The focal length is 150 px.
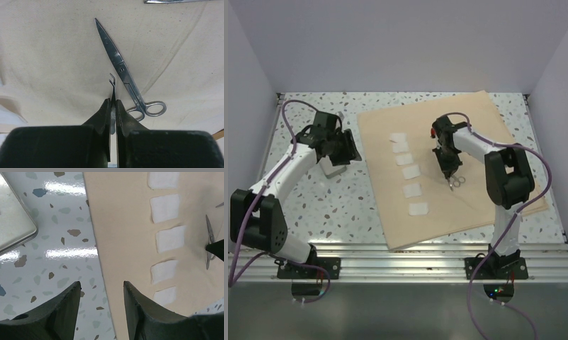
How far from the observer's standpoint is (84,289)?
0.931 ft

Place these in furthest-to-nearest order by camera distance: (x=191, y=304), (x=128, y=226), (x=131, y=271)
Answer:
(x=191, y=304) > (x=131, y=271) > (x=128, y=226)

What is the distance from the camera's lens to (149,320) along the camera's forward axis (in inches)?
2.37

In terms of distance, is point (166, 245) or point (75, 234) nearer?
point (75, 234)

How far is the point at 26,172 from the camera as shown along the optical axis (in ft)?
0.636

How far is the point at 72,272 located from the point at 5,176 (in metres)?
0.160

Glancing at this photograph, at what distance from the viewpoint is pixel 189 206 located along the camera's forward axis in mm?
324

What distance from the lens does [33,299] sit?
0.249 m

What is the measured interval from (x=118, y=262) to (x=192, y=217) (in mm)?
196

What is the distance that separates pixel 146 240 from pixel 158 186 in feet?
0.332

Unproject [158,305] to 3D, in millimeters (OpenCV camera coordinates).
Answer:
(27, 29, 88)

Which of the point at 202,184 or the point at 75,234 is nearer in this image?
the point at 75,234

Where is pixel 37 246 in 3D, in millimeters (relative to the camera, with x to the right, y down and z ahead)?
(-111, -14, 227)

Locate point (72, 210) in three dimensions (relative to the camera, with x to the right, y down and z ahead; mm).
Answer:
(-59, -68, 233)

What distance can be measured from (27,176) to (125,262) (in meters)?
0.206

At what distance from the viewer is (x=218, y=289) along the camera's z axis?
0.486 metres

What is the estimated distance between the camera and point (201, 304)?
0.475 meters

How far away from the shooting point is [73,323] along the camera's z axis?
0.112m

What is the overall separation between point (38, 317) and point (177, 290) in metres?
0.393

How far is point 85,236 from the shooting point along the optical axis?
0.253m

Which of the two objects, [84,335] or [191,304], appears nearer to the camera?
[84,335]

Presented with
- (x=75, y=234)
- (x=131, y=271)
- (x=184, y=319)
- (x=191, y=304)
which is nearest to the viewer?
(x=184, y=319)

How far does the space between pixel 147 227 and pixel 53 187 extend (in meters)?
0.175
